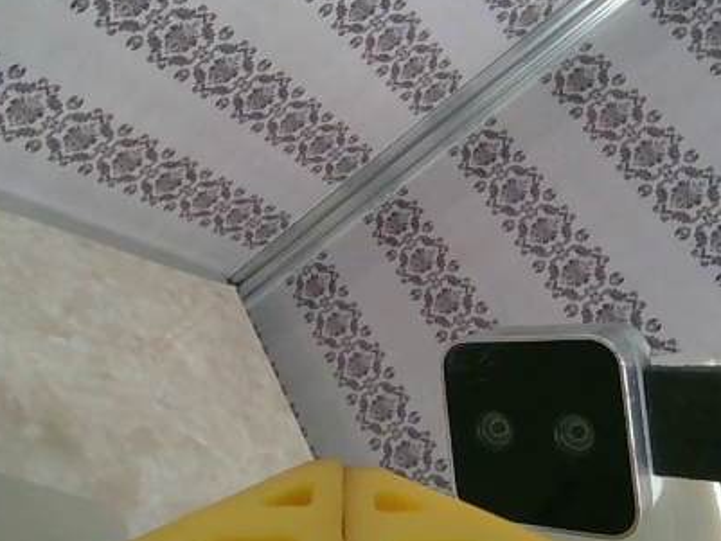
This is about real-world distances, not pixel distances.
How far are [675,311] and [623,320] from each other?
50 millimetres

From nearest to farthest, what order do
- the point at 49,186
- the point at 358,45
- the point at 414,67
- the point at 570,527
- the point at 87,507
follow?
the point at 570,527, the point at 87,507, the point at 49,186, the point at 358,45, the point at 414,67

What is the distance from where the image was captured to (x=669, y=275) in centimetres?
72.0

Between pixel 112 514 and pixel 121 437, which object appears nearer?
pixel 112 514

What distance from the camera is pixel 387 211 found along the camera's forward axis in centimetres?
88.5

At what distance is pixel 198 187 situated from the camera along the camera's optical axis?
0.767m

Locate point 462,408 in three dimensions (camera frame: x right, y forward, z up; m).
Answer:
(0.023, 0.164, -0.031)

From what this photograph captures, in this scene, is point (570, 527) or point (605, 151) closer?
point (570, 527)

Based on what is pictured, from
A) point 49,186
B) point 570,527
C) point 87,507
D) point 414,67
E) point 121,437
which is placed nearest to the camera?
point 570,527

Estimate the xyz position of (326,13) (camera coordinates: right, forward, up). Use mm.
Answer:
(-32, 658, 243)

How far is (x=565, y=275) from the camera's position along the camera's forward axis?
766 millimetres

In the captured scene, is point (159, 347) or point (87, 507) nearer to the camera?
point (87, 507)

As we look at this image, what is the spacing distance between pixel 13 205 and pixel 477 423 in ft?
1.950

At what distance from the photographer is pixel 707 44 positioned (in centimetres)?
75.2

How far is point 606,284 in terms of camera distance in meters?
0.746

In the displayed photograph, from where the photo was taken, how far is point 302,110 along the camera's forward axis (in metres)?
0.750

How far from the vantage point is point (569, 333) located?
154 millimetres

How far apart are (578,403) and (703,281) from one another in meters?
0.626

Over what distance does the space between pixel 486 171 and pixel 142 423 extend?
481mm

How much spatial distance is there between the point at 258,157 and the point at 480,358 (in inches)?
25.44

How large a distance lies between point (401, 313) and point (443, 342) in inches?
2.49

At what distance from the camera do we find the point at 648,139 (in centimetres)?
76.0

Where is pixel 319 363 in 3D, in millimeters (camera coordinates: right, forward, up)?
(-52, 880, -115)
